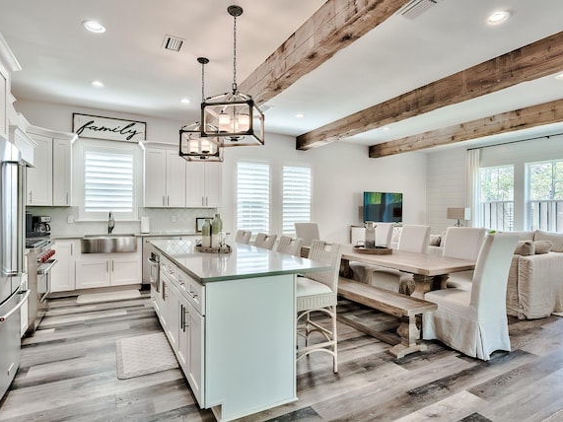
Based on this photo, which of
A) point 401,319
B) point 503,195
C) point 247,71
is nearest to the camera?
point 401,319

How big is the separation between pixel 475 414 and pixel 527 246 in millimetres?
2794

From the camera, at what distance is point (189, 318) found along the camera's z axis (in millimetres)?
2144

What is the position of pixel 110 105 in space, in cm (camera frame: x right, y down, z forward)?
(-270, -166, 500)

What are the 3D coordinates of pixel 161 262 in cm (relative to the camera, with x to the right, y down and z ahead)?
(-124, 53, 328)

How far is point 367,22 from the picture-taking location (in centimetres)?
221

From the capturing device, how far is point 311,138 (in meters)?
6.59

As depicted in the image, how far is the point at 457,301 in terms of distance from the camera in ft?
9.96

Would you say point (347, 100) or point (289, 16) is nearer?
point (289, 16)

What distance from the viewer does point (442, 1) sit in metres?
2.47

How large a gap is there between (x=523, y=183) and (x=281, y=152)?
5.35 metres

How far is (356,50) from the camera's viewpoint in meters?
3.28

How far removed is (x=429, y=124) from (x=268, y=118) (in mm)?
3069

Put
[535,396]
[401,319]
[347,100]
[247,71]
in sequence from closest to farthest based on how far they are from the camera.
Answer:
[535,396] < [401,319] < [247,71] < [347,100]

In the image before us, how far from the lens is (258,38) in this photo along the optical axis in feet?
9.85

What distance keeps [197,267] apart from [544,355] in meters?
3.14

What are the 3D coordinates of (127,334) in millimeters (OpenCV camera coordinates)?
(-1605, 1289, 3308)

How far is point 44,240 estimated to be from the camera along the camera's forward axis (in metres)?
3.90

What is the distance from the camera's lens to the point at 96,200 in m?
5.20

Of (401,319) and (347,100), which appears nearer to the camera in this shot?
(401,319)

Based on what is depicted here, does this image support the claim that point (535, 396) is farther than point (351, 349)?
No

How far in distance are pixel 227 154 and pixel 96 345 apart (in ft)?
13.5

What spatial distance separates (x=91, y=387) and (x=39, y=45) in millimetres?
3227
